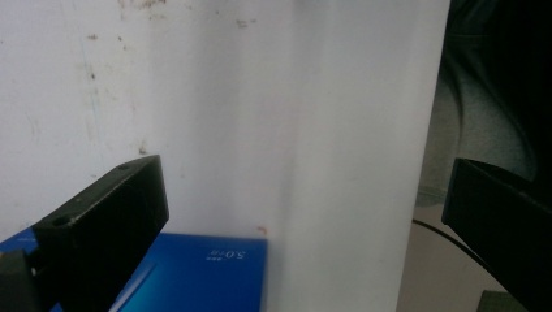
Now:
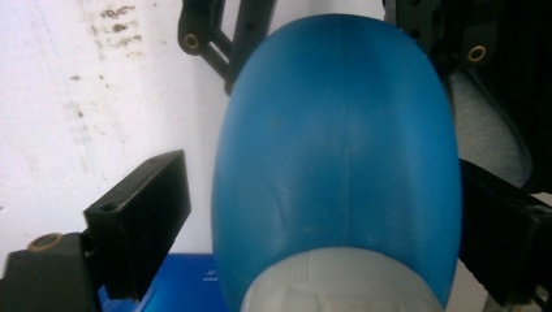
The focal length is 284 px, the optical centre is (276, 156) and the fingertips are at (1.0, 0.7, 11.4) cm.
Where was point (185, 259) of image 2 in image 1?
[181, 238]
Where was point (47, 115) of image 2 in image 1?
[57, 74]
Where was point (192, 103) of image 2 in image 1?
[210, 73]
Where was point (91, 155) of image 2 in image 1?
[99, 121]
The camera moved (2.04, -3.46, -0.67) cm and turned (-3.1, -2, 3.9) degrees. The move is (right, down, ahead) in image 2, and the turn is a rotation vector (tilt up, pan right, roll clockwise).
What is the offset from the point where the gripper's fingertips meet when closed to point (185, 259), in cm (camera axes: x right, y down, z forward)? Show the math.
Match in image 1: (181, 238)
Lens distortion: small
Corrected for the turn = (181, 238) rotated by (3.1, 2, -3.9) degrees = (198, 227)
Shift in y = 227 - 259 = -32 px
Pixels from centre = 227 - 156 = 71 px
Depth = (focal length * move down - pixels from centre * move ahead) / shift = (284 * (-3.46) - 71 * (-0.67)) / (-32) = (-982.64 - (-47.57)) / (-32) = -935.07 / (-32) = 29.2 cm
Right of the camera = (x - centre x) * depth / focal length = (185 - 276) * 29.2 / 284 = -9.4 cm
Down from the camera = (y - centre y) * depth / focal length = (259 - 156) * 29.2 / 284 = 10.6 cm
Offset = (right, down, depth) - fingertips = (-9.4, 10.6, 29.2) - (1.0, 0.7, 11.4) = (-10.4, 9.9, 17.8) cm
Would closing now pinch that exact spot? no
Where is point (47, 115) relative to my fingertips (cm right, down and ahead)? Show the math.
Match in image 1: (57, 74)
Lens distortion: small
Corrected for the turn = (57, 74) rotated by (3.1, 2, -3.9) degrees = (64, 74)
Shift in y = 74 - 115 = -41 px
Pixels from centre = 74 - 156 = -82 px
Depth = (focal length * move down - pixels from centre * move ahead) / shift = (284 * (-3.46) - (-82) * (-0.67)) / (-41) = (-982.64 - 54.94) / (-41) = -1037.58 / (-41) = 25.3 cm
Right of the camera: about -20.6 cm
Down from the camera: about -3.8 cm
Offset = (right, down, depth) - fingertips = (-20.6, -3.8, 25.3) - (1.0, 0.7, 11.4) = (-21.6, -4.5, 13.9) cm
Would closing now pinch that exact spot? no
